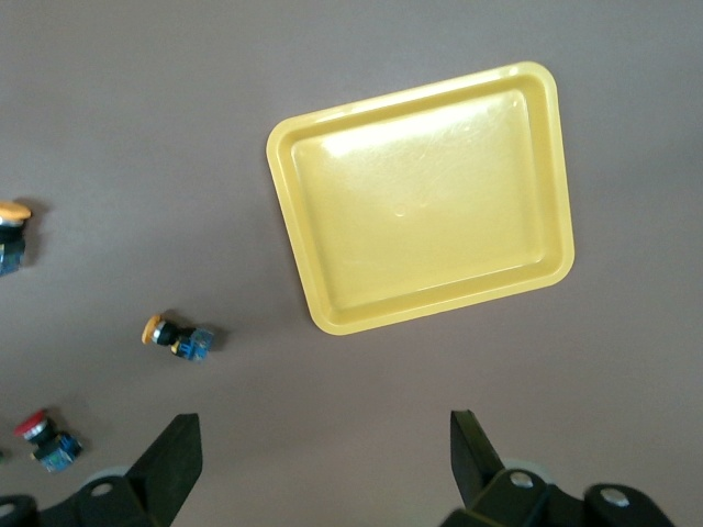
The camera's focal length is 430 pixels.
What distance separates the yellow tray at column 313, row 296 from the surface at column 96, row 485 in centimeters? 41.7
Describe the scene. A shallow yellow tray with rounded corners lies on a plain grey surface. Several small parts with round red or orange caps and blue ends are scattered toward the left. Two dark gripper fingers reach in from the bottom edge.
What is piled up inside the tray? Nothing is piled up in the tray; it is empty.
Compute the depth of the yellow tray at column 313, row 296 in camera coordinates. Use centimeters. 51.9
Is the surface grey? Yes, it's grey.
